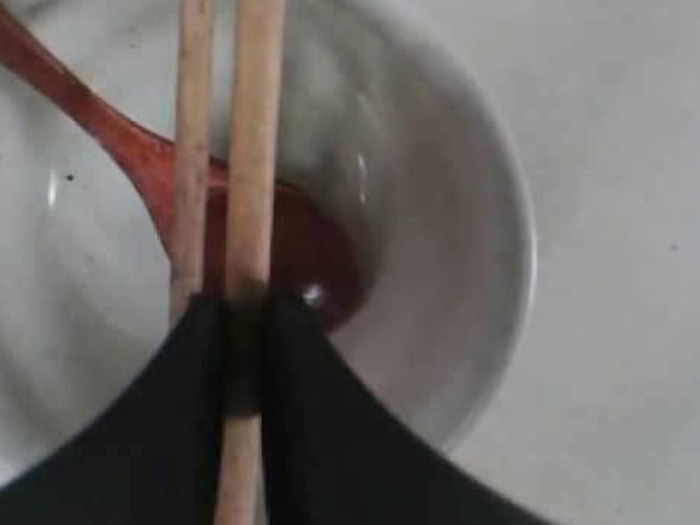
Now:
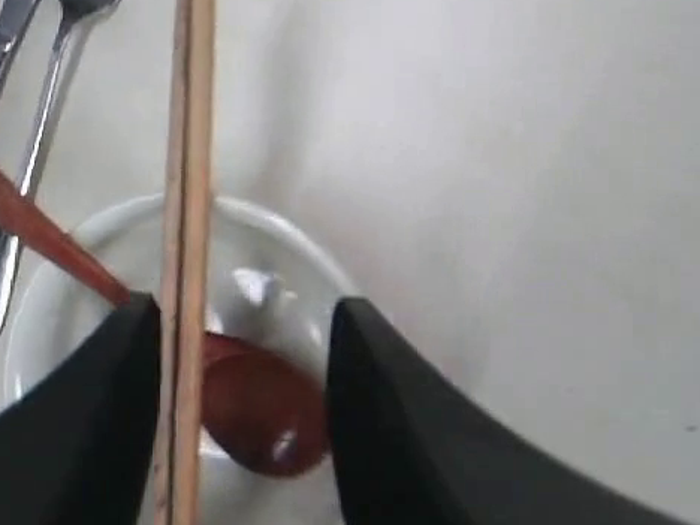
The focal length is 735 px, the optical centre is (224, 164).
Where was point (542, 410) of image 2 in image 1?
[621, 273]
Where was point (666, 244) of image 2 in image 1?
out of view
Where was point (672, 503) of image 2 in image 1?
out of view
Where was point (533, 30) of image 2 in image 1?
out of view
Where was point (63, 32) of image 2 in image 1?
out of view
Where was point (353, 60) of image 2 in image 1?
out of view
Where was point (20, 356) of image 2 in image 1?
out of view
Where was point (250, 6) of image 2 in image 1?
out of view
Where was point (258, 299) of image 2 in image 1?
hidden
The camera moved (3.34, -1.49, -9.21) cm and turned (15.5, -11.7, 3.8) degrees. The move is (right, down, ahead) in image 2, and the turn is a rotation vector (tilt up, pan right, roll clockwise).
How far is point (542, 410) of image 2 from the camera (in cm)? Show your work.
Same point in image 1: (621, 273)
Lens distortion: small
Without the rotation = (621, 273) rotated by (-15.5, 11.7, -3.8) degrees = (907, 487)
Shift in x = 907 - 542 = 365 px
Pixels from centre = 907 - 224 = 683 px
Depth = (focal length × move right - pixels from centre × move ahead) / shift = (735 × 3.34 - 683 × (-9.21)) / 365 = (2454.9 - (-6290.43)) / 365 = 8745.33 / 365 = 24.0 cm
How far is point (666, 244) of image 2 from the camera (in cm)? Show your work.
Same point in image 1: out of view, so can't triangulate
Estimated depth ≈ 22.6 cm
